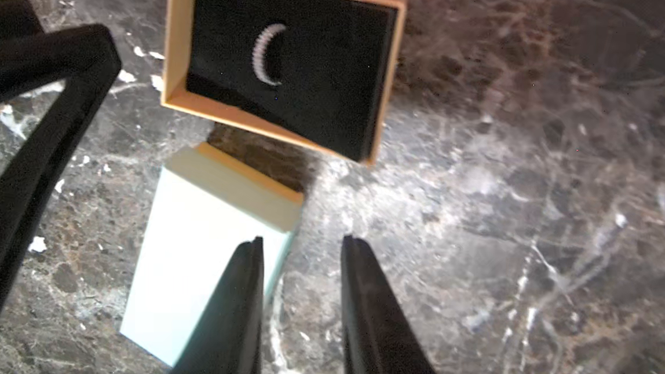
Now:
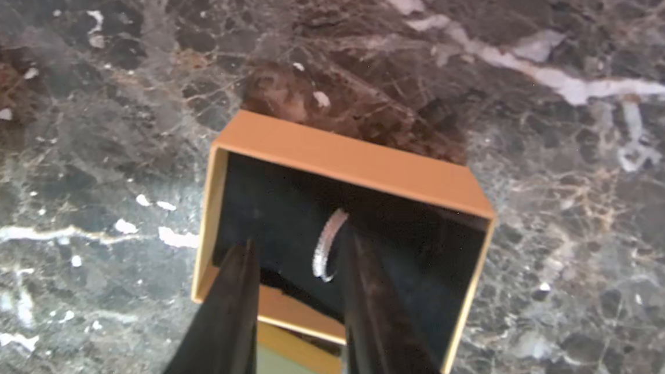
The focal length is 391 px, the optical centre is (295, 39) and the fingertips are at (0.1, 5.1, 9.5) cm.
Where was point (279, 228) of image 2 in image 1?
[237, 49]
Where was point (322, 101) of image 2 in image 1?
out of view
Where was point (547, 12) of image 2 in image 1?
out of view
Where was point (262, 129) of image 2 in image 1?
out of view
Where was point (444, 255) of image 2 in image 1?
[358, 41]
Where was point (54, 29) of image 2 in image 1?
out of view
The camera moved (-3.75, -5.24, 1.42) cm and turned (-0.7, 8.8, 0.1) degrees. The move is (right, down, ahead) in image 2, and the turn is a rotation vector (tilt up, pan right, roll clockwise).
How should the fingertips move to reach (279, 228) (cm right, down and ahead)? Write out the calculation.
Match in image 1: (237, 49)
Lens distortion: small
With the camera's turn undone = (237, 49) rotated by (0.7, -8.8, -0.1) degrees = (174, 45)
Disparity in y = 45 − 228 = -183 px
Pixels from centre = 45 − 39 = 6 px
Depth = (focal length × move down − pixels from centre × move ahead) ÷ disparity = (391 × (-5.24) − 6 × 1.42) ÷ (-183) = (-2048.84 − 8.52) ÷ (-183) = -2057.36 ÷ (-183) = 11.2 cm
Right of the camera ≈ -0.5 cm
Down from the camera ≈ 5.1 cm
From the fingertips = (right, down, depth) − fingertips = (-0.5, 5.1, 11.2) − (0.1, 5.1, 9.5) = (-0.6, 0.0, 1.7) cm
If I closed now, would that point be between the fingertips? no
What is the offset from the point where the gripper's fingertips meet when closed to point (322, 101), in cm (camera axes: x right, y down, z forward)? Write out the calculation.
Match in image 1: out of view, so can't triangulate
Estimated depth ≈ 12.8 cm
Right of the camera = (x − centre x) × depth ÷ focal length = (322 − 295) × 12.8 ÷ 391 = 0.9 cm
Down from the camera = (y − centre y) × depth ÷ focal length = (101 − 39) × 12.8 ÷ 391 = 2.0 cm
From the fingertips = (right, down, depth) − fingertips = (0.9, 2.0, 12.8) − (0.1, 5.1, 9.5) = (0.8, -3.1, 3.3) cm
If I closed now, would that point be between the fingertips? no
